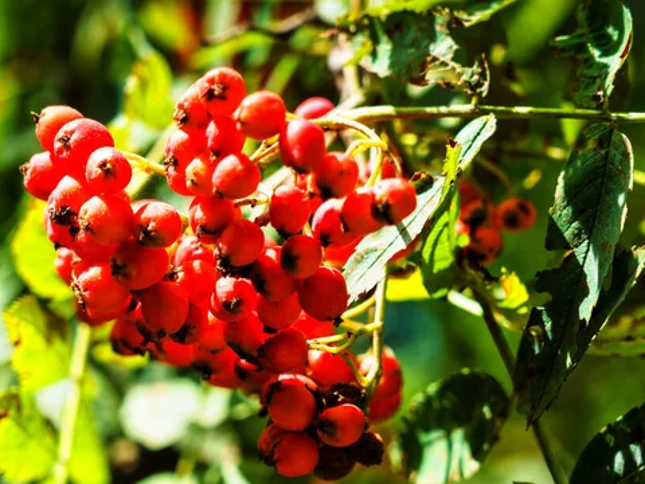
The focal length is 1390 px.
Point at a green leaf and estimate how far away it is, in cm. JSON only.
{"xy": [581, 268], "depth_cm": 23.2}
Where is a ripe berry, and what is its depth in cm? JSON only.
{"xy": [79, 144], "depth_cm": 23.6}
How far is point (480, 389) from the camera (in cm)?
28.1
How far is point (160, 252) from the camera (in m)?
0.233
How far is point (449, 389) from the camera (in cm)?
28.4
